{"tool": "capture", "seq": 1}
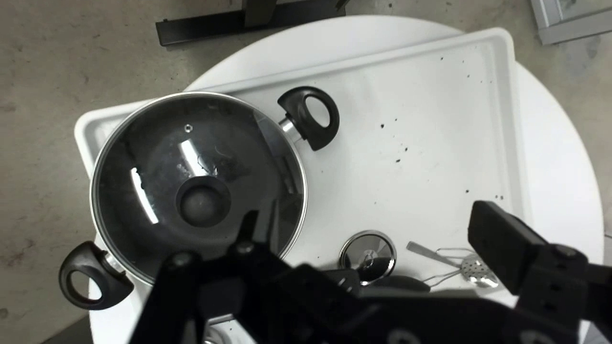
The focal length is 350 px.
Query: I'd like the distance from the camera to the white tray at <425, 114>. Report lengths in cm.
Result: 57.4
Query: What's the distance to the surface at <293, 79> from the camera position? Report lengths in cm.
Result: 53.9
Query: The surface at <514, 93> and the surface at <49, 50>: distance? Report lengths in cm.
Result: 146.9
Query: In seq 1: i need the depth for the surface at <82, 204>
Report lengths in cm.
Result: 133.8
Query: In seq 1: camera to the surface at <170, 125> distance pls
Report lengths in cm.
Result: 45.9
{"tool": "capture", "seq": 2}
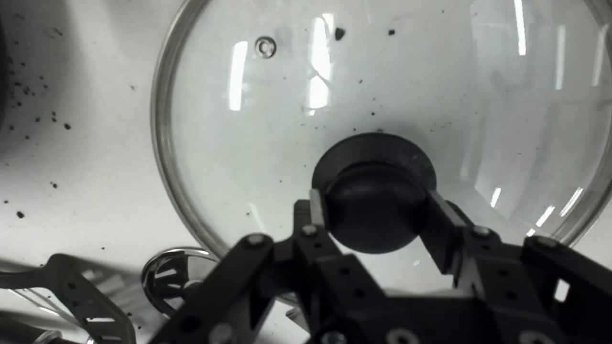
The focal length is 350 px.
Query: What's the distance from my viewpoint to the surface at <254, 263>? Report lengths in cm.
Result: 10.6
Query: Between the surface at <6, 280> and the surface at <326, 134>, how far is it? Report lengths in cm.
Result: 29.7
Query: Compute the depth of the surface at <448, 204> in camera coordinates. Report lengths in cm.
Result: 16.2
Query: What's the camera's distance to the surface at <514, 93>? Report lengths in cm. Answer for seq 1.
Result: 55.6
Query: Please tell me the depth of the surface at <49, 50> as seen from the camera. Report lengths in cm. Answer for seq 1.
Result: 125.9
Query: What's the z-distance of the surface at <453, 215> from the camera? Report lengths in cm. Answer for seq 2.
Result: 14.2
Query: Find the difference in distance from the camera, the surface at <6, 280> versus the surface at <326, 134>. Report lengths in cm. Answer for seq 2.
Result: 8.1
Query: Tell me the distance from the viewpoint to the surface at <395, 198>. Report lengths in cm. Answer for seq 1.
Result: 58.4
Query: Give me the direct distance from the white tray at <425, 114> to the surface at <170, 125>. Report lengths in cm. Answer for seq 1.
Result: 39.1
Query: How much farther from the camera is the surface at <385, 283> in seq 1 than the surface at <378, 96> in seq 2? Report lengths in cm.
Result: 38.1
